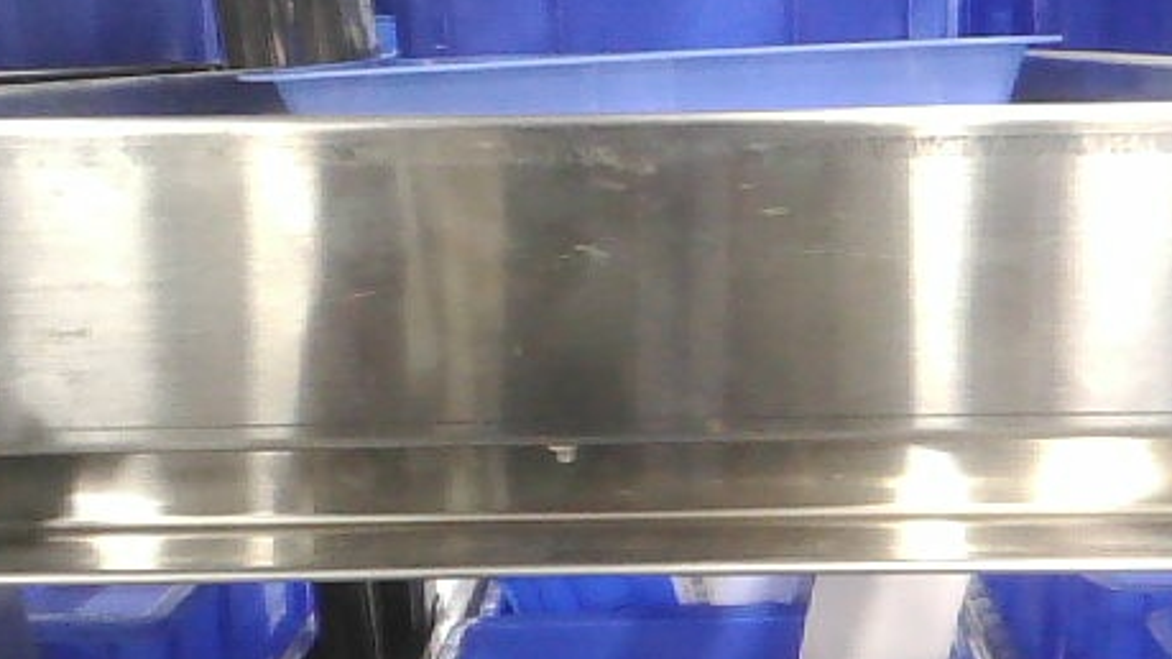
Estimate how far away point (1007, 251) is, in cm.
25.5
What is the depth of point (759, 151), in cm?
25.2
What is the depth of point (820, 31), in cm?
73.8
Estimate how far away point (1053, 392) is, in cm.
26.2
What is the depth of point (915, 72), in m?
0.491
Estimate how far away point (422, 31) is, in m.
0.741
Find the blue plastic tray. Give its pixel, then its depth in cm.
(871, 75), 49.1 cm
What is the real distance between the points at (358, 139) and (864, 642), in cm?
65.9
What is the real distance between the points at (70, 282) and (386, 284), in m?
0.065
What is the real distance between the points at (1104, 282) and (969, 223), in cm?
3.1
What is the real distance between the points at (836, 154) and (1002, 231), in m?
0.037
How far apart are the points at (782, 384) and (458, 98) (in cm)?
28.2
